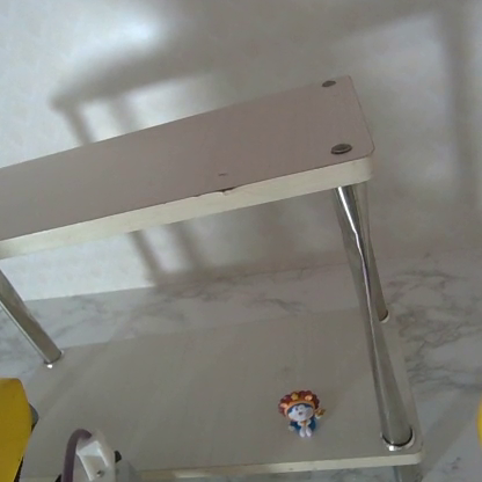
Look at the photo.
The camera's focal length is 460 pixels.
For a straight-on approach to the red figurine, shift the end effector 45 mm to the right and 262 mm down.
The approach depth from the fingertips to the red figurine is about 248 mm.
